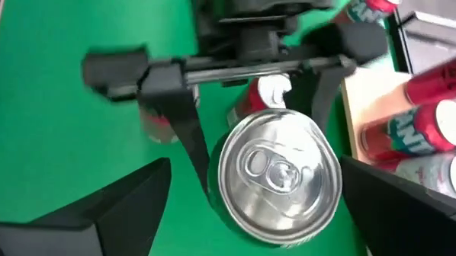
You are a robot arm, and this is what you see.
For alignment with the red can located at (428, 130), would you move the gripper left or right?
To reach the red can located at (428, 130), the hand has to go right.
In this picture, the Coca-Cola can located at (261, 97) is left of the gripper or right?
From the hand's current position, the Coca-Cola can located at (261, 97) is to the right.
What is the forward (approach-axis) distance from the jaw tips to the Coca-Cola can located at (261, 97) in centimeters?
Counting only the direction the gripper points, the Coca-Cola can located at (261, 97) is ahead of the jaw tips by 18.3 cm.
How far off is the green aluminium drink can located at (275, 178) from the hand's fingertips in centimeters?
The distance separating the green aluminium drink can located at (275, 178) from the fingertips is 0.9 cm.
